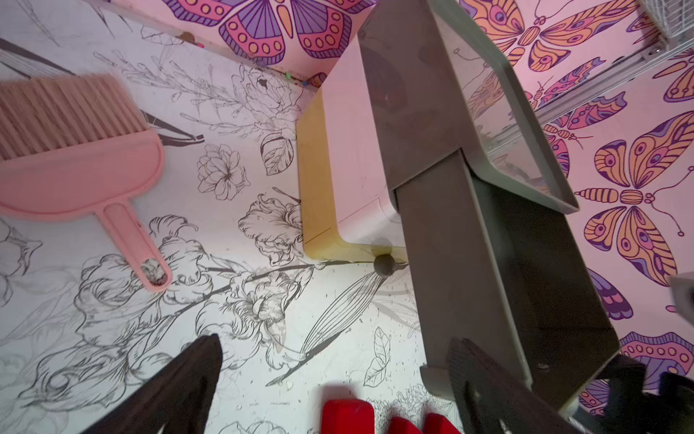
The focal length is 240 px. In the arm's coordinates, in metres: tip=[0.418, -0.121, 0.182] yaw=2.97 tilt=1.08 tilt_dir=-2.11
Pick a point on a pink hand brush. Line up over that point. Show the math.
Pink hand brush: pixel (80, 148)
Going straight down, the gripper lands at: (230, 352)
Gap right in the picture ≈ -0.149 m
Gap up in the picture ≈ 0.140 m
Picture right, in the arm's axes = (cos(yaw), sin(yaw)) = (cos(2.97), sin(2.97)) = (-0.985, 0.171)
Picture up, in the arm's axes = (-sin(yaw), cos(yaw)) = (-0.171, -0.985)
Move = gap right · picture right + gap up · picture up = -0.149 · (-0.985, 0.171) + 0.140 · (-0.171, -0.985) = (0.123, -0.163) m
Target = tip + move = (0.418, -0.121) + (0.123, -0.163) = (0.541, -0.284) m
Length of the move = √(0.123² + (-0.163)²) = 0.204 m
Lined up to begin with (within 0.02 m)? 0.204 ≥ 0.02, so no
